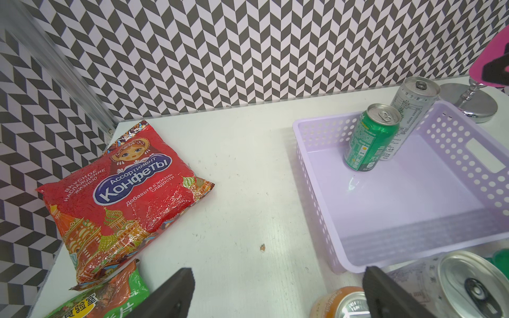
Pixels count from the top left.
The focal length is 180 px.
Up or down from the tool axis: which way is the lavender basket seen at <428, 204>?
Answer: down
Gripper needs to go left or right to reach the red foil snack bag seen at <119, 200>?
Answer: left
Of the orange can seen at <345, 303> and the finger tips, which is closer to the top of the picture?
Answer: the finger tips
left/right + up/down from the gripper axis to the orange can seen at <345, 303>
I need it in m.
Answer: 0.067 meters to the right and 0.083 meters down
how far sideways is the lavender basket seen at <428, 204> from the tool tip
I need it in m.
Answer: 0.293 meters to the right
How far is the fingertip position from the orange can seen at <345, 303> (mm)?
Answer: approx. 111 millimeters
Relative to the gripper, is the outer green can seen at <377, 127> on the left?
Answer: no
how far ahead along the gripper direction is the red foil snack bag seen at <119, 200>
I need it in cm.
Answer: approx. 18.8 centimeters
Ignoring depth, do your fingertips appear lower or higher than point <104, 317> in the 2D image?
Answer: higher
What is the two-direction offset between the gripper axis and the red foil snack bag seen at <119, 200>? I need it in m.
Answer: 0.259 meters to the left and 0.092 meters down
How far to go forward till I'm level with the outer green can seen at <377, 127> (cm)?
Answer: approx. 22.7 centimeters
